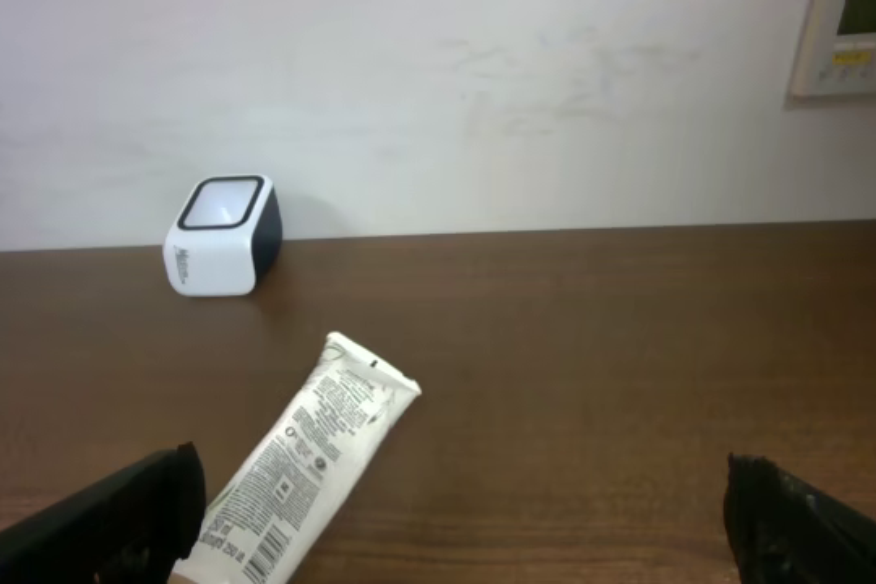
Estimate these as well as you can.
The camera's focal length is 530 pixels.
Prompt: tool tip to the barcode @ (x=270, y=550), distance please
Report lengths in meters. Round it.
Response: I'd put it at 0.19 m.

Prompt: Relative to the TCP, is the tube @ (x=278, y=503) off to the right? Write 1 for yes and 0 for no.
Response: 0

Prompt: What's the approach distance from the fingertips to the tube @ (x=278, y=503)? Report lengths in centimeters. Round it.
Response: Roughly 12 cm.

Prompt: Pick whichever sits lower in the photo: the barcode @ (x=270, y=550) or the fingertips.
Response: In the photo, the barcode @ (x=270, y=550) appears lower than the fingertips.

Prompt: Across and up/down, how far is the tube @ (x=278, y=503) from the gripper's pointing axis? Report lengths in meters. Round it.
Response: Move 0.08 m to the left and 0.13 m down.

